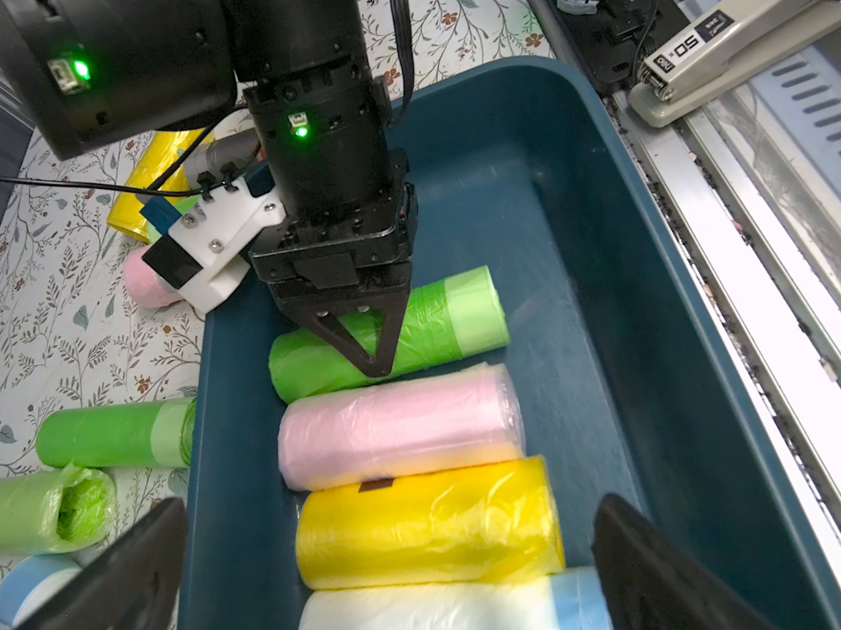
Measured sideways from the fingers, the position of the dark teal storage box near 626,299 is 12cm to the right.
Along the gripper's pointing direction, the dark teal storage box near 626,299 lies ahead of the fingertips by 12cm.
